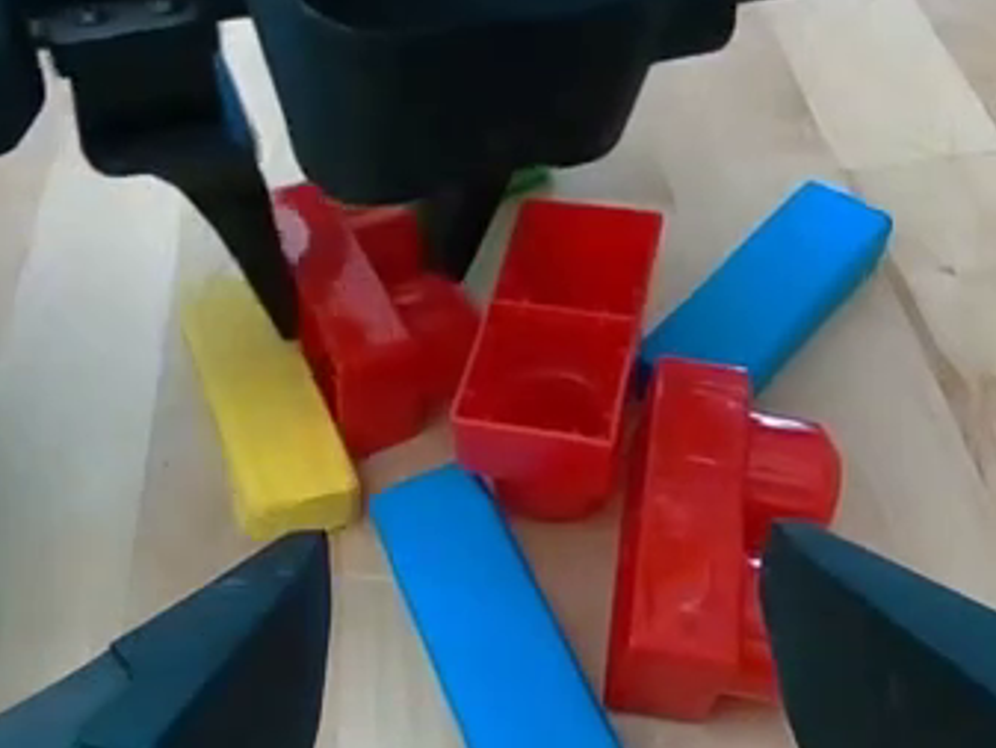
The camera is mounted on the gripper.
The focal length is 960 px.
(1) To move the small red block at <365, 338> onto the spot of the hollow red brick at <560, 323> by the shortest path, which way does it go in the image, left or right?
a. right
b. left
Solution: a.
(2) Looking at this photo's reflection in a mirror, which side of the picture is the yellow bar on, left or right?
a. left
b. right
Solution: b.
(3) Would the yellow bar sit on the right once the photo is rotated through 180 degrees?
a. no
b. yes
Solution: b.
(4) Horizontally speaking, is the hollow red brick at <560, 323> between the small red block at <365, 338> and the left edge of the image?
a. yes
b. no
Solution: b.
